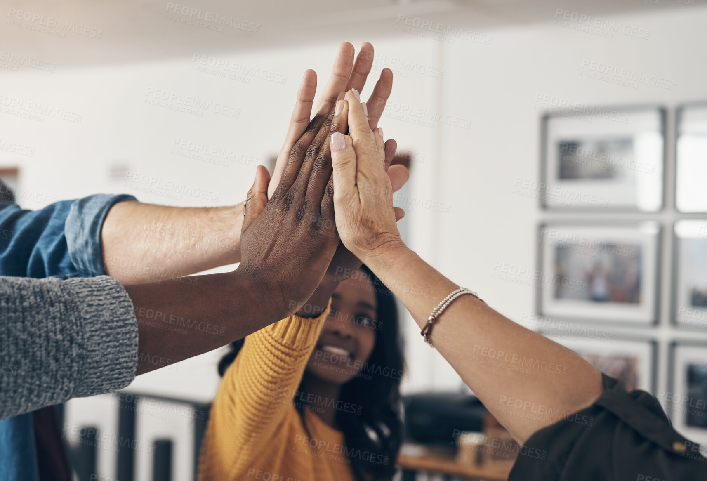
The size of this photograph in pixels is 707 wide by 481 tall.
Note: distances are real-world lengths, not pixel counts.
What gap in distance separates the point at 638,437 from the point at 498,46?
7.47 feet

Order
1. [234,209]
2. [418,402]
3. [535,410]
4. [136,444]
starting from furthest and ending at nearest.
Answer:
1. [136,444]
2. [418,402]
3. [234,209]
4. [535,410]

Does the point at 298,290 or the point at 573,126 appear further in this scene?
the point at 573,126

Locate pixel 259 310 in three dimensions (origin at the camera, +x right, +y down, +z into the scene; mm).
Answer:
(-108, 79, 586)

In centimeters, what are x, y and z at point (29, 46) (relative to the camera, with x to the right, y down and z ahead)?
(-185, -111, 294)

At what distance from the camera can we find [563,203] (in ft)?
7.72

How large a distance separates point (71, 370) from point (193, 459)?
1.82 metres

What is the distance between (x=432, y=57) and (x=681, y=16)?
41.9 inches

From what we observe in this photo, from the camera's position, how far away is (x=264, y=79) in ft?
9.66

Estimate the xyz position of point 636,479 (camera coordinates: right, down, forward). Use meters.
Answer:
(0.28, 0.23, 0.50)

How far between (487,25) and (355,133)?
1903 millimetres

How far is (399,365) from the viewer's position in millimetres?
1529

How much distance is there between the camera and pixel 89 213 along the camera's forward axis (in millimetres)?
866

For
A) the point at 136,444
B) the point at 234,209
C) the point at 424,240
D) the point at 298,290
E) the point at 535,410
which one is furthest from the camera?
the point at 136,444

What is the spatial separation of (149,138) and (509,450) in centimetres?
264

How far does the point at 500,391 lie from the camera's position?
1.84ft

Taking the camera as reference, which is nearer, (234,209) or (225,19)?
(234,209)

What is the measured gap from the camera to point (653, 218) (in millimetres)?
2215

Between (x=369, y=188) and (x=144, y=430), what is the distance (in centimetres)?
308

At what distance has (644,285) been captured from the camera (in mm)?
2244

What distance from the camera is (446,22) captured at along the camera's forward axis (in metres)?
2.42

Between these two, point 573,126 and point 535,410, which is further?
point 573,126

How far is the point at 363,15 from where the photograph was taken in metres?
2.36
